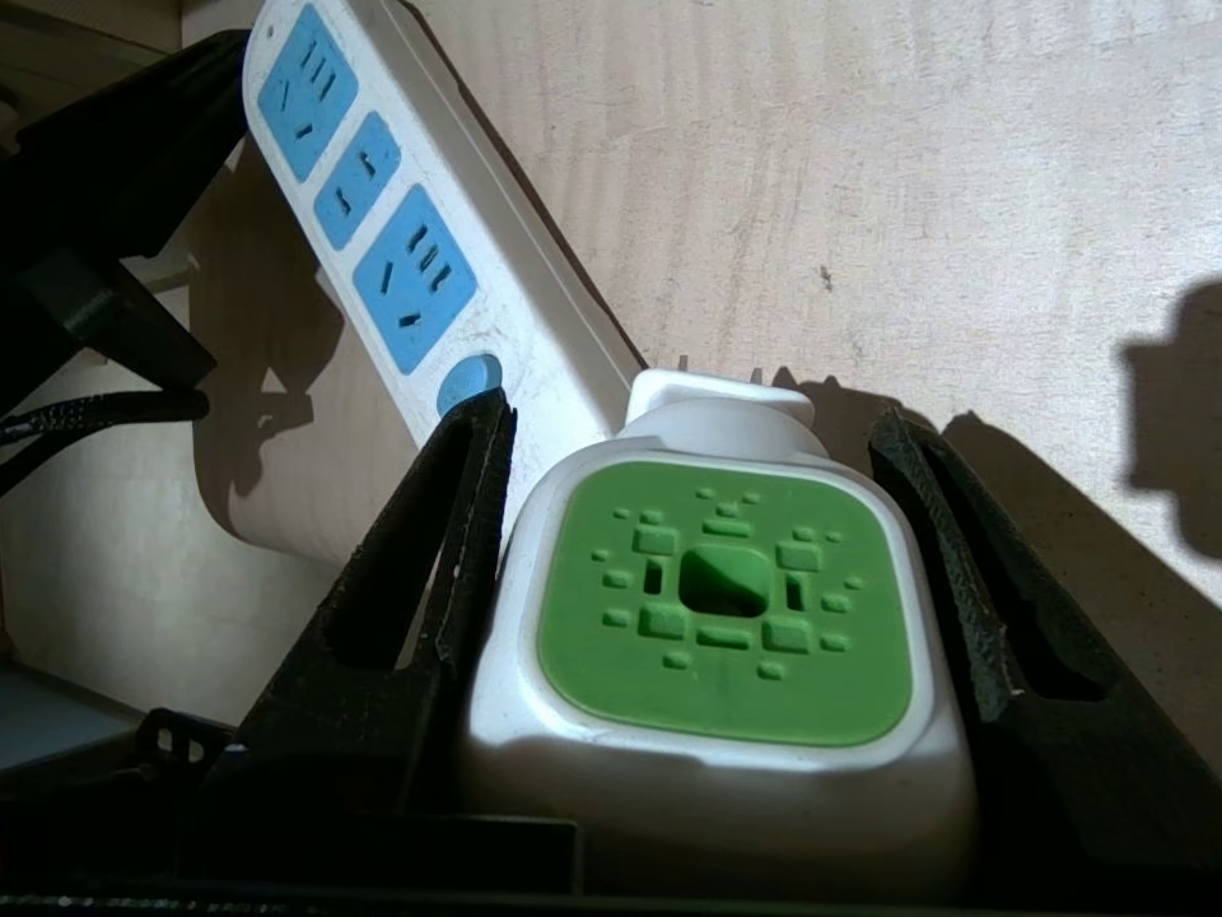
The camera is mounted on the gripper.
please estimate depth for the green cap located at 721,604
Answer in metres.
0.08
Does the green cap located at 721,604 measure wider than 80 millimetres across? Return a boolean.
false
